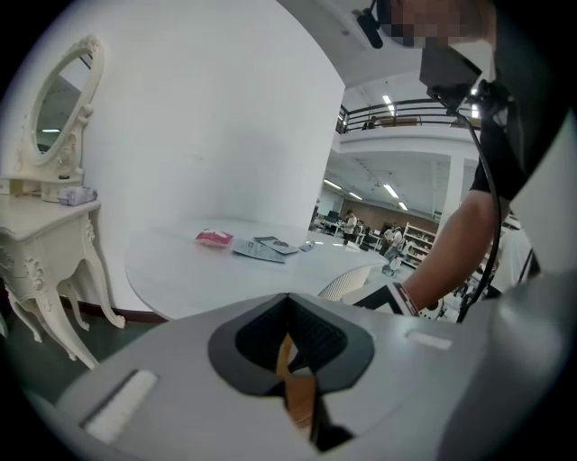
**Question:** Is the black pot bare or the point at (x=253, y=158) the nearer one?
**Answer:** black pot bare not visible

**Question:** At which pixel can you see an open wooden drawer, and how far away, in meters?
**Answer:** can't see any open wooden drawer

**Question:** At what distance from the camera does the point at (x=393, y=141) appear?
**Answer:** approximately 1.82 m

